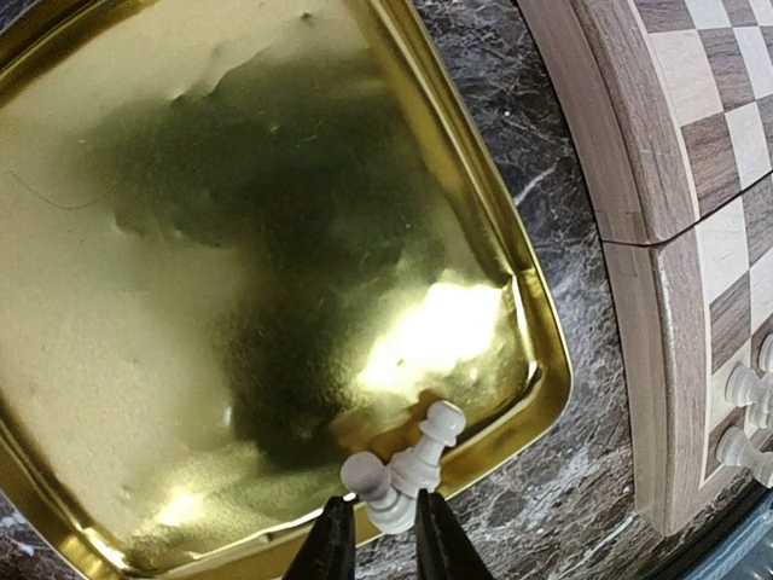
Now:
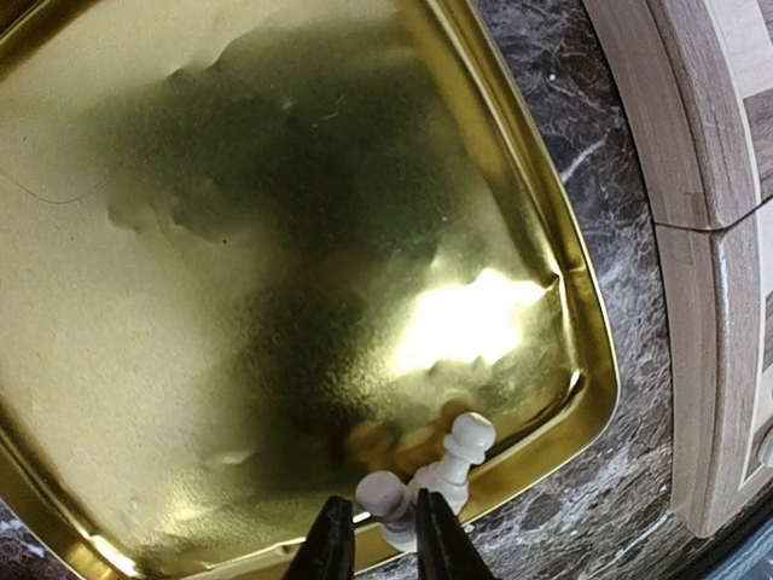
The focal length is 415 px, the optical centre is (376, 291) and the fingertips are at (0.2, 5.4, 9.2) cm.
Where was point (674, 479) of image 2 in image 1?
[636, 480]
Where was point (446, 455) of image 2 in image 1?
[422, 439]
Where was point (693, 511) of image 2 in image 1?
[657, 510]
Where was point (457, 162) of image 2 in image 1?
[418, 177]
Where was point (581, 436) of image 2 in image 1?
[541, 423]
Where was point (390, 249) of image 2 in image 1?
[361, 252]
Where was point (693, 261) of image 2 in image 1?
[637, 273]
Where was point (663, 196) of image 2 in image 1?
[608, 216]
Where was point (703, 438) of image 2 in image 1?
[658, 437]
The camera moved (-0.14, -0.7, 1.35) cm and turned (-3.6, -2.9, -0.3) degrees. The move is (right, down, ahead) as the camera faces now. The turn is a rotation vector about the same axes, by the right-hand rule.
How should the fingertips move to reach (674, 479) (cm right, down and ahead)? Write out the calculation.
Same point in image 1: (636, 480)
Lens distortion: too large to triangulate
Estimated depth: about 13.1 cm
Right of the camera: about 12.6 cm
Down from the camera: about 7.9 cm
Offset = (right, down, depth) - fingertips = (12.6, 7.9, 13.1) - (0.2, 5.4, 9.2) = (12.4, 2.5, 3.9) cm
Between the fingers? no
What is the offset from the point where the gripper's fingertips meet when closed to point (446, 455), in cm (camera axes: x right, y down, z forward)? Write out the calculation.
Same point in image 1: (422, 439)
Lens distortion: small
With the camera's turn undone = (422, 439) rotated by (3.6, 2.9, 0.3) degrees = (442, 411)
Shift in y = 411 - 455 = -44 px
Pixels from centre = 411 - 291 = 120 px
Depth = (focal length * move down - pixels from centre * move ahead) / shift = (415 * (-0.7) - 120 * 1.35) / (-44) = (-290.5 - 162) / (-44) = -452.5 / (-44) = 10.3 cm
Right of the camera: about 1.9 cm
Down from the camera: about 4.4 cm
Offset = (right, down, depth) - fingertips = (1.9, 4.4, 10.3) - (0.2, 5.4, 9.2) = (1.7, -1.0, 1.1) cm
Between the fingers? maybe
